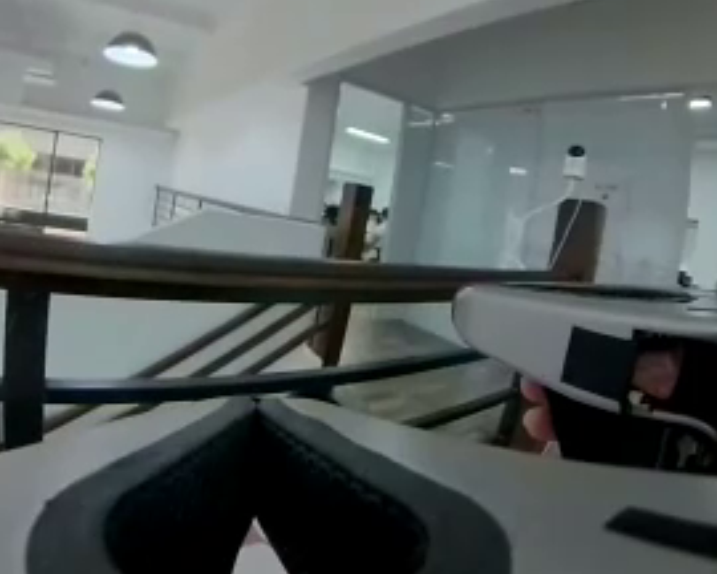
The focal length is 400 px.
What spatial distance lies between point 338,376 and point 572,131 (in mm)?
3425

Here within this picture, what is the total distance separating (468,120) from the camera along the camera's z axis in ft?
13.123

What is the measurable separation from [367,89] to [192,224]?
2.581 metres

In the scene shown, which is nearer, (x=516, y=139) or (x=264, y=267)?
(x=264, y=267)

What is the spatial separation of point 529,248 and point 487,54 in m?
1.687

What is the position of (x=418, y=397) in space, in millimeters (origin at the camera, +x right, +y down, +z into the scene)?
(407, 736, 2779)

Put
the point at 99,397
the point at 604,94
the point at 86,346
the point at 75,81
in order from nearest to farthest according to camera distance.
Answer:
the point at 99,397 < the point at 86,346 < the point at 604,94 < the point at 75,81

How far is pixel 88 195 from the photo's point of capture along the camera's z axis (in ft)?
15.348

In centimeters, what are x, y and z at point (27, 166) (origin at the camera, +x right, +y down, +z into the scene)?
(-451.2, -153.5, 411.8)

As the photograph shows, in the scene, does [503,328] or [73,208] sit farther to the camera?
[73,208]

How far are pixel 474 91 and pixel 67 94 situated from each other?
5200 mm

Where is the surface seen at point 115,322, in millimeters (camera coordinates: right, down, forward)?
(-1108, 208, 1656)

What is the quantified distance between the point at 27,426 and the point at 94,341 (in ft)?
4.407

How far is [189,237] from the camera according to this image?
191.5cm

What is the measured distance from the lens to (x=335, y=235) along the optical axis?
2.546 m

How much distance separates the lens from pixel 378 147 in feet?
14.130

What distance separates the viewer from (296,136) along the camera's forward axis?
334.3cm

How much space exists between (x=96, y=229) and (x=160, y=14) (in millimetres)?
3117

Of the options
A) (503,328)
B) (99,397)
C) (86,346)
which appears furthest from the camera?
(86,346)

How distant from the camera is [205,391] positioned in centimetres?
63.8

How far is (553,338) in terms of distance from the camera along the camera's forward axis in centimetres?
12.9

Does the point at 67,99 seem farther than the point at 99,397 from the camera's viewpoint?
Yes

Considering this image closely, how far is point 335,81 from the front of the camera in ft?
11.064
